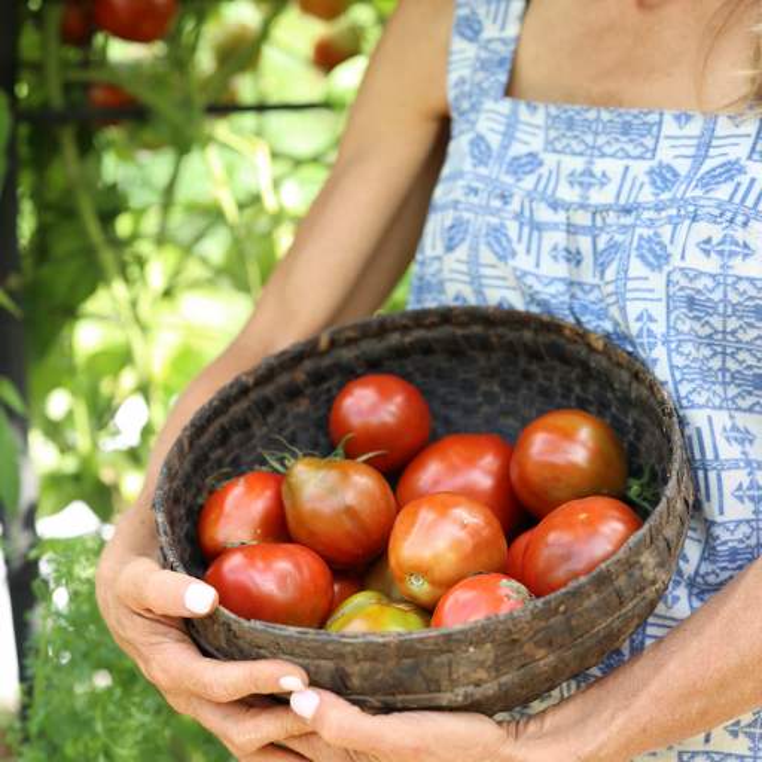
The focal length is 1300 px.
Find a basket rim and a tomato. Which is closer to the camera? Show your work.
Basket rim: pixel (380, 329), depth ≈ 78.3 cm
Tomato: pixel (274, 584), depth ≈ 63.9 cm
Comparison: 63.9 < 78.3
Closer: tomato
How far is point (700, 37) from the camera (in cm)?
71.9
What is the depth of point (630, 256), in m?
0.71
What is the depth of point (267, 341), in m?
0.84
